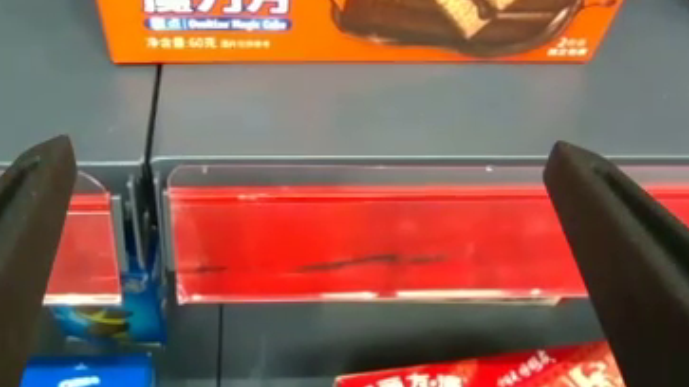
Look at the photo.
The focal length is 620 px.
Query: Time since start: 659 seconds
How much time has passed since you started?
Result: 659 seconds have passed since the start.
Query: From the camera, how far is the red edge strip seen at column 428, row 239? Answer in a sentence.
Result: The camera is separated from the red edge strip seen at column 428, row 239 by 19.8 cm.
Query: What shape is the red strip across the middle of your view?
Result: It is a long, narrow rectangle.
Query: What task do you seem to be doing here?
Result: Picking or stocking packaged goods on shelves
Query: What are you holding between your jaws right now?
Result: Nothing
